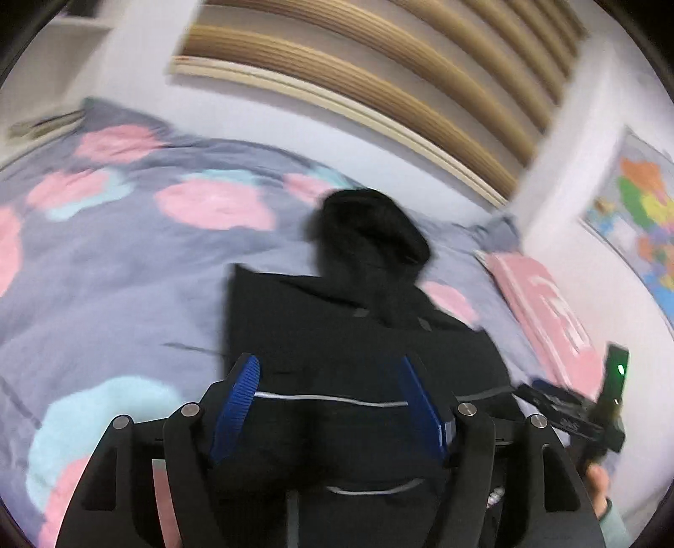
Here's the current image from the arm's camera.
A straight line from the grey blanket near (127, 261) to the slatted headboard near (378, 84) would be 29.8 inches long.
The photo places the slatted headboard near (378, 84) at a depth of 22.8 inches.
In this image, the depth of the spot at pixel (438, 439) is roughly 2.6 inches.
In the comparison between the spot at pixel (160, 410) and the spot at pixel (474, 87), the closer to the camera is the spot at pixel (160, 410).
